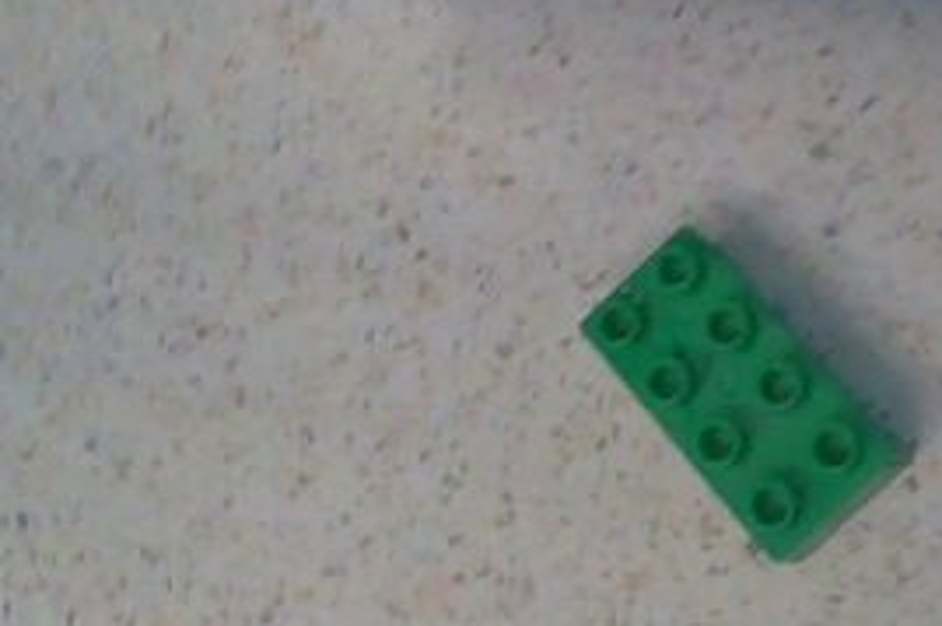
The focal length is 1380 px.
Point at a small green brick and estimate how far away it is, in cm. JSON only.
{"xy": [779, 435], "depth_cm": 26.4}
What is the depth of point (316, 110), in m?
0.339
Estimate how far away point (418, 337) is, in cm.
31.6
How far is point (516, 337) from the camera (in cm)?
30.8
